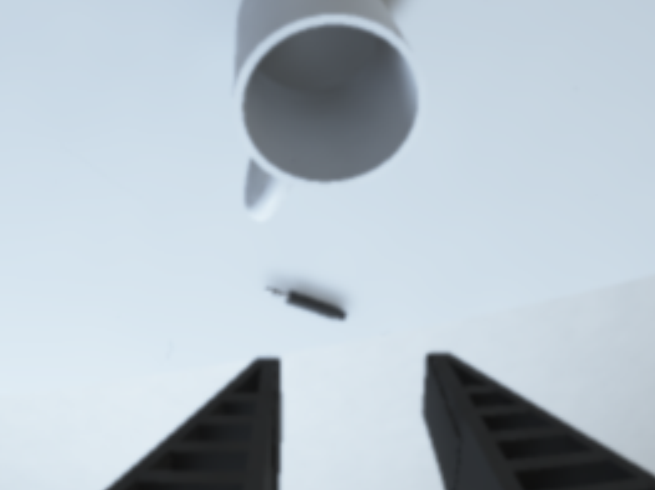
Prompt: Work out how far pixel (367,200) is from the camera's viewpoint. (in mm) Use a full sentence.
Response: Measured from the camera, pixel (367,200) is 339 mm away.

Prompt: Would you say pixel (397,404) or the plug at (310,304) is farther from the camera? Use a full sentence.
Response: Of pixel (397,404) and the plug at (310,304), the one with the larger depth is pixel (397,404).

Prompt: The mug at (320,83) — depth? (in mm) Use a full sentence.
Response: Relative to the camera, the mug at (320,83) sits at a depth of 291 mm.

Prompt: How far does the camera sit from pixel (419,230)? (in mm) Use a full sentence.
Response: Pixel (419,230) has a depth from the camera of 355 mm.

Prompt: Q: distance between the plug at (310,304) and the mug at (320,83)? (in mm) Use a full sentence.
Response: A string stretched from the plug at (310,304) to the mug at (320,83) would measure 133 mm.

